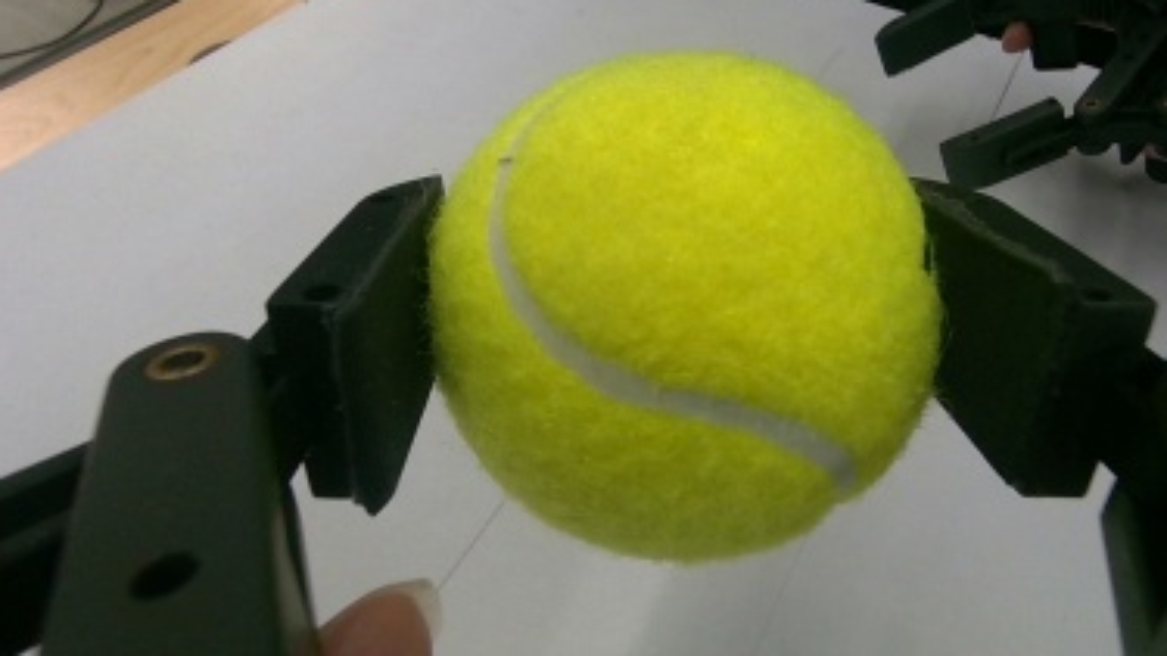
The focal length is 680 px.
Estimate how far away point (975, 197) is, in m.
0.10
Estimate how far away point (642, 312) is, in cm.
7.8
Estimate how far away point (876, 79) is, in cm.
38.6
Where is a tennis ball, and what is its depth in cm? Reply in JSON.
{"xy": [686, 303], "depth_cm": 7.8}
